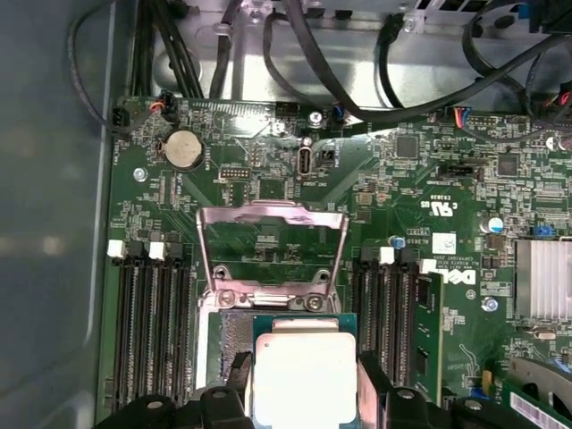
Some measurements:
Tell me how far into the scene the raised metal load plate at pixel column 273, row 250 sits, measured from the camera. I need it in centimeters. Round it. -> Approx. 19 centimeters
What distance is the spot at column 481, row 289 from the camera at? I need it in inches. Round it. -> Approx. 8 inches
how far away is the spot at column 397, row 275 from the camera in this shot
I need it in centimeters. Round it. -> Approx. 19 centimeters
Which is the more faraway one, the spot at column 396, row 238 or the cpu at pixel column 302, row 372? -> The spot at column 396, row 238
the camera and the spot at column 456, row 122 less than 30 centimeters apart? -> Yep
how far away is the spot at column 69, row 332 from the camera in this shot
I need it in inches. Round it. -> Approx. 6 inches
